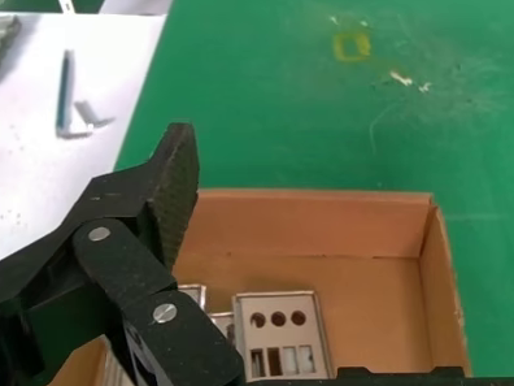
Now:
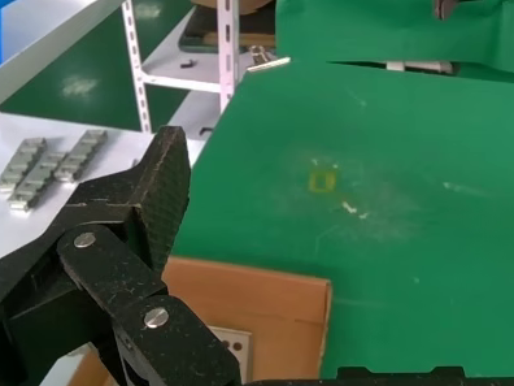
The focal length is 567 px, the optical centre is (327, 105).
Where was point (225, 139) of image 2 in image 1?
[192, 8]
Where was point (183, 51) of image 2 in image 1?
out of view
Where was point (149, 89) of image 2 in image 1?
out of view
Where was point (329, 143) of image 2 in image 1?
out of view
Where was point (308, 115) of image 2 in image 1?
out of view
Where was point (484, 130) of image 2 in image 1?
out of view
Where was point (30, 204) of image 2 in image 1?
out of view
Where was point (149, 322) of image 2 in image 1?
on the gripper
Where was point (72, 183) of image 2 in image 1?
out of view
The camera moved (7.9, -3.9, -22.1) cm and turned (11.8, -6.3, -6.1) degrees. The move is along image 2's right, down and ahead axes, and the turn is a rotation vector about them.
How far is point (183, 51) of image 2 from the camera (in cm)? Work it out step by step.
Same point in image 1: out of view, so can't triangulate
Depth by eye: about 185.7 cm
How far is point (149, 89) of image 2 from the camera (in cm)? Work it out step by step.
Same point in image 1: out of view, so can't triangulate
Depth by eye: about 219.4 cm
